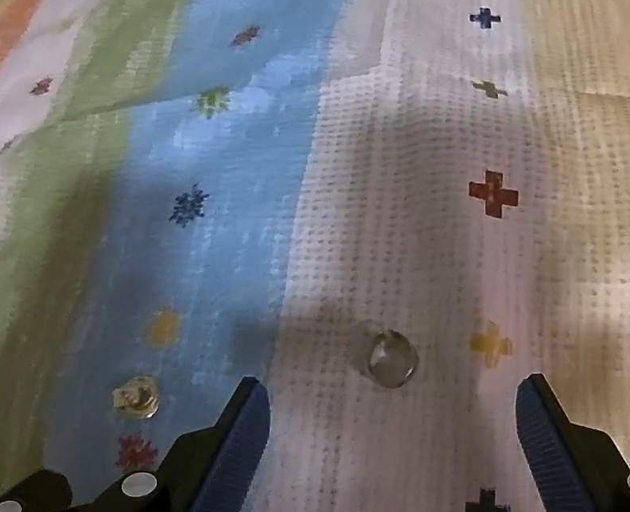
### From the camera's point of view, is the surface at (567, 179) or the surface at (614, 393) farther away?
The surface at (567, 179)

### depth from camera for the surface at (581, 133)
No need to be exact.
Approx. 18cm

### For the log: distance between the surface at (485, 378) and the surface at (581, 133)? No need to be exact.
Approx. 11cm

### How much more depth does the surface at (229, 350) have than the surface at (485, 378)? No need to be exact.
Approx. 4cm

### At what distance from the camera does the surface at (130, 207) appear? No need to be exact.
Approx. 24cm

